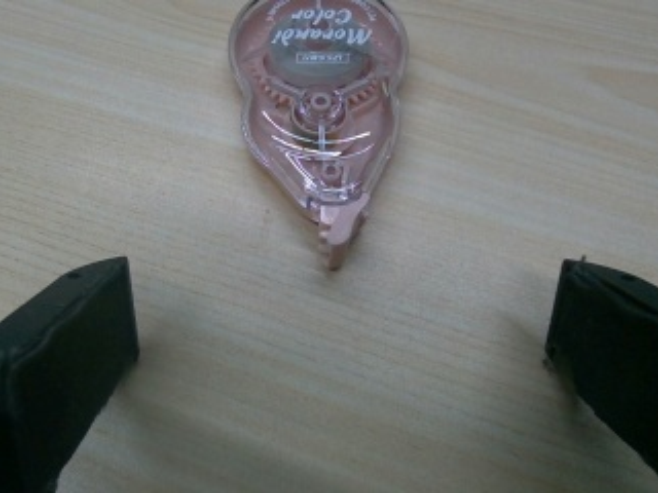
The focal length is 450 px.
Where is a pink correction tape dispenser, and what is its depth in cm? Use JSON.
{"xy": [319, 52], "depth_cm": 12.3}
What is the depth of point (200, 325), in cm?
10.3
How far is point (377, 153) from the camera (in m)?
0.115
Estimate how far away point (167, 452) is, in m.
0.091
